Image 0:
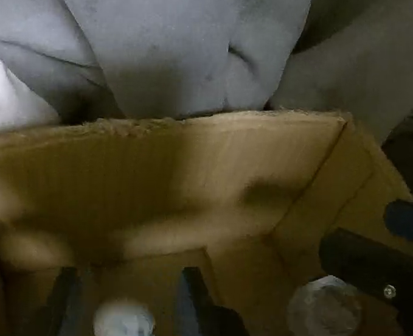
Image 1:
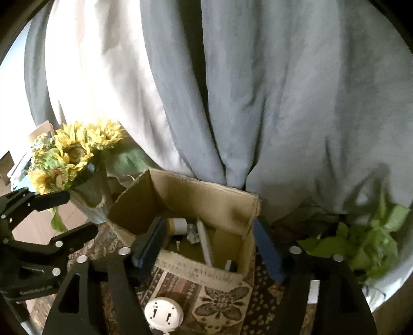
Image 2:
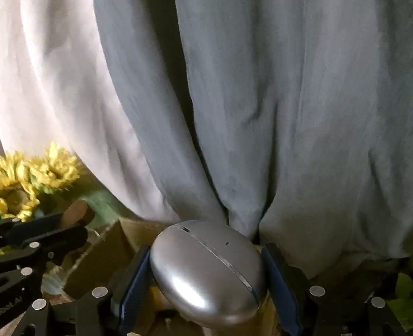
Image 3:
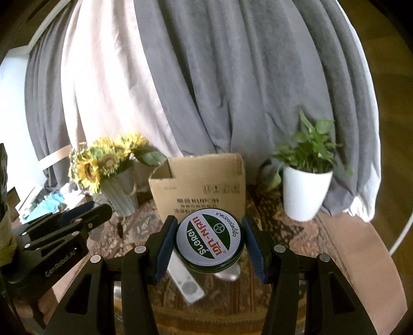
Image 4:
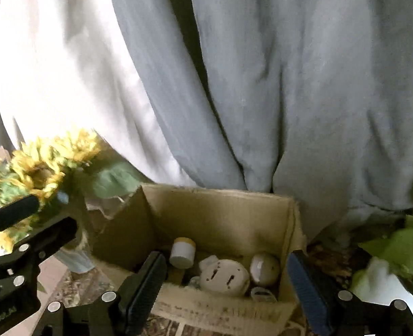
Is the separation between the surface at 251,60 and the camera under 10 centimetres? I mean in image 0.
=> no
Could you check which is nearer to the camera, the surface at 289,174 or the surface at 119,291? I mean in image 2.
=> the surface at 119,291
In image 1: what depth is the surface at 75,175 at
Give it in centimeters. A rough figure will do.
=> 20 centimetres
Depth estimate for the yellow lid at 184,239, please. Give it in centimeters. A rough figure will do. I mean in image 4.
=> 33 centimetres
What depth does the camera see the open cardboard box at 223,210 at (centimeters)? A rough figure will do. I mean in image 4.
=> 29 centimetres
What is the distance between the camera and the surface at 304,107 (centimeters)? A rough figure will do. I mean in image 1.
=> 14 centimetres
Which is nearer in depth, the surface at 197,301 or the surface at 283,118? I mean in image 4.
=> the surface at 197,301
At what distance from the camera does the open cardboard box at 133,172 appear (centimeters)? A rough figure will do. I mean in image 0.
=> 19 centimetres
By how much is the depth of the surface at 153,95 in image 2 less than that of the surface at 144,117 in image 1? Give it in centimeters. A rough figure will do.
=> 11 centimetres
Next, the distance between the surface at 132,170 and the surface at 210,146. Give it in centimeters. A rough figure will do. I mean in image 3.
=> 25 centimetres
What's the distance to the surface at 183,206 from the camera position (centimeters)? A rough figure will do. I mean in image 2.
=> 28 centimetres
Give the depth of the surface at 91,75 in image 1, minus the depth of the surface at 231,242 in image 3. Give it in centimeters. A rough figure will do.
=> 15 centimetres
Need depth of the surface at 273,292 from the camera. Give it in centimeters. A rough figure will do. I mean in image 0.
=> 28 centimetres
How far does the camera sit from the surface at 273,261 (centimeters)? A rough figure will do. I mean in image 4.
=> 28 centimetres
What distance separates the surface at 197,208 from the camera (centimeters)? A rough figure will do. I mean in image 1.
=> 34 centimetres
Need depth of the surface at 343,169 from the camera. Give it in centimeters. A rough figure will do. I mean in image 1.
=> 21 centimetres
